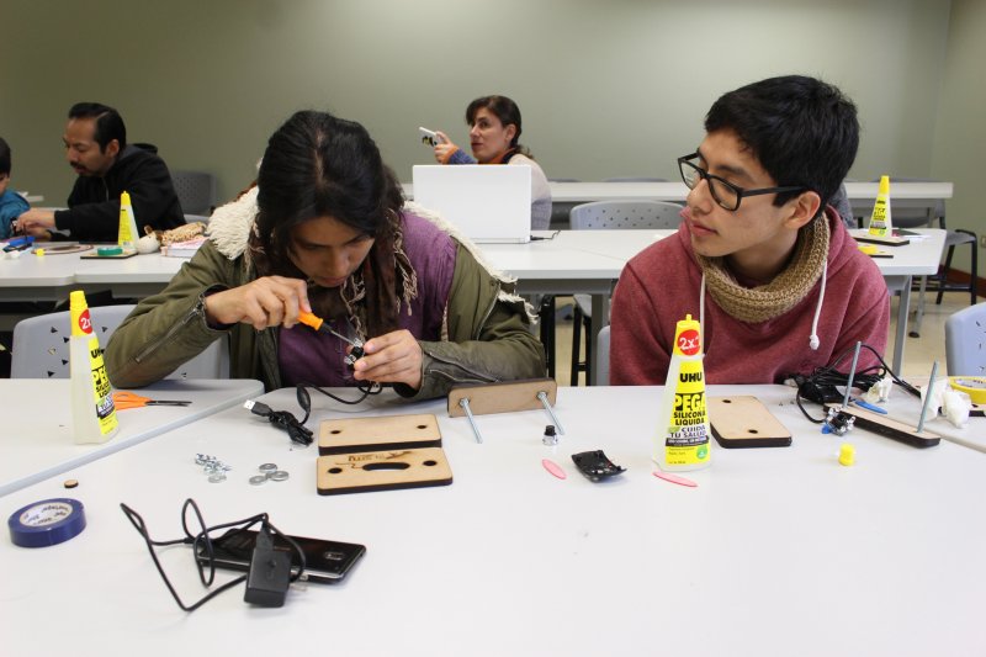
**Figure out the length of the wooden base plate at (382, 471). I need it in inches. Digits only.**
5.1

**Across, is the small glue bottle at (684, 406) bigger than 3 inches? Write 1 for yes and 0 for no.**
0

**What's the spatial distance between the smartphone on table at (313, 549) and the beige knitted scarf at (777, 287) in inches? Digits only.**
29.0

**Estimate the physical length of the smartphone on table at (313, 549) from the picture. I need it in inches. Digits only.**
5.3

